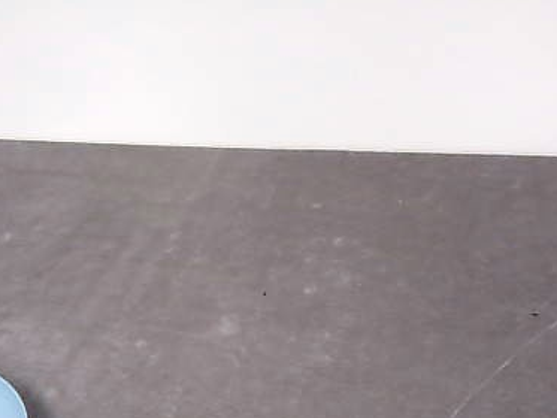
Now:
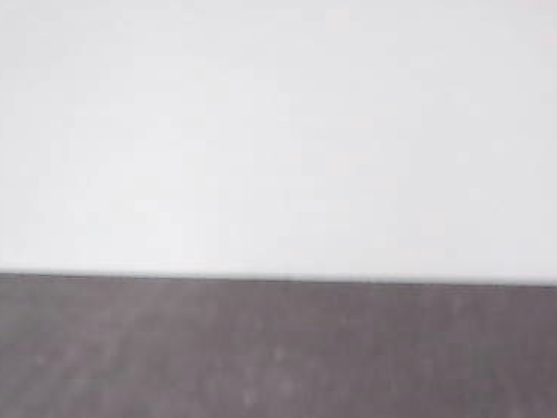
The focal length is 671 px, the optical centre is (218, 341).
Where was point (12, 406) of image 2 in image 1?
[90, 296]
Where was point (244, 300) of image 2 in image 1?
[301, 177]
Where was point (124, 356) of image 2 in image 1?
[188, 242]
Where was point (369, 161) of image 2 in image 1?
[439, 25]
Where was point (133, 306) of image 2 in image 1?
[191, 184]
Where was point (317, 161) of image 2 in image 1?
[383, 25]
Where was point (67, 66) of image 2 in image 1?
out of view
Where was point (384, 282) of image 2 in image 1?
[444, 155]
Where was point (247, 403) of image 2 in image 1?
[308, 296]
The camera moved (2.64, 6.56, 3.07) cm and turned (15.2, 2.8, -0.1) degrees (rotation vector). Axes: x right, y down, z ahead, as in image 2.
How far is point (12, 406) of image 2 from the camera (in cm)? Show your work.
Match in image 1: (90, 296)
Lens distortion: small
Without the rotation = (90, 296) rotated by (-15.2, -2.8, 0.1) degrees = (53, 476)
Parallax in y = 476 − 406 = 70 px
Pixels from centre = 476 − 341 = 135 px
Depth = (focal length × move down − pixels from centre × move ahead) ÷ parallax = (671 × 6.56 − 135 × 3.07) ÷ 70 = (4401.76 − 414.45) ÷ 70 = 3987.31 ÷ 70 = 57.0 cm
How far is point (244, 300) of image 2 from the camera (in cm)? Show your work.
Match in image 1: (301, 177)
Lens distortion: small
Without the rotation = (301, 177) rotated by (-15.2, -2.8, 0.1) degrees = (266, 359)
Parallax in y = 359 − 300 = 59 px
Pixels from centre = 359 − 341 = 18 px
Depth = (focal length × move down − pixels from centre × move ahead) ÷ parallax = (671 × 6.56 − 18 × 3.07) ÷ 59 = (4401.76 − 55.26) ÷ 59 = 4346.5 ÷ 59 = 73.7 cm
